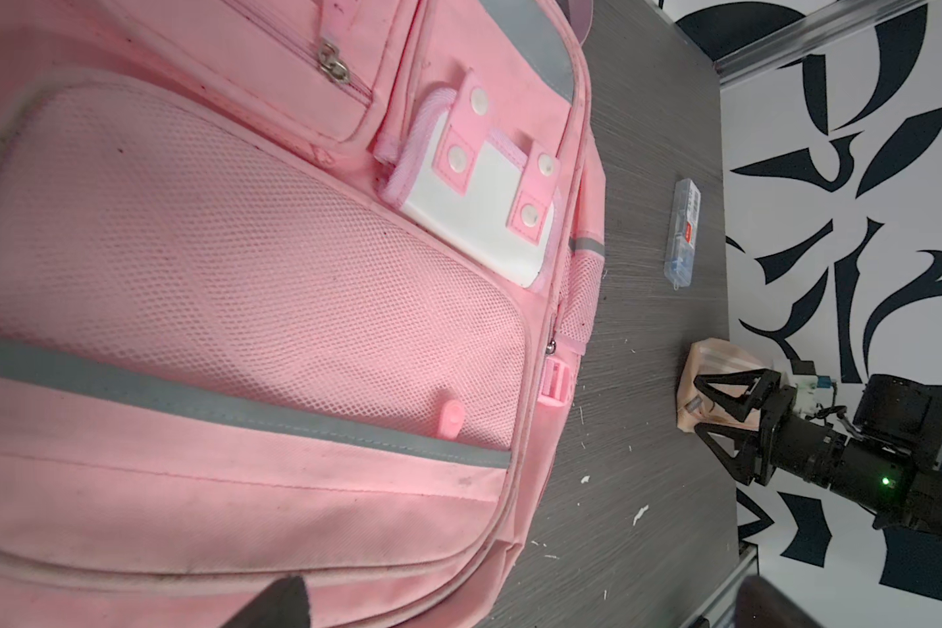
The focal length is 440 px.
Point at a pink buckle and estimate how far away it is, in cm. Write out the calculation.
Position in the image: (465, 130)
Endpoints: (446, 182), (481, 86)
Size in the image = sqrt((481 - 446)**2 + (182 - 86)**2) = 102 px
Physical size ~ 5.4 cm
Depth = focal length * physical size / size in the image = 440 * 5.4 / 102 = 23.3 cm
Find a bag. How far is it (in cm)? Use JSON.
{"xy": [237, 240], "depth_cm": 15.8}
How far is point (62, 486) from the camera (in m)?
0.124
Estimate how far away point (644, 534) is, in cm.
49.1
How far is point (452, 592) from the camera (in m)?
0.233
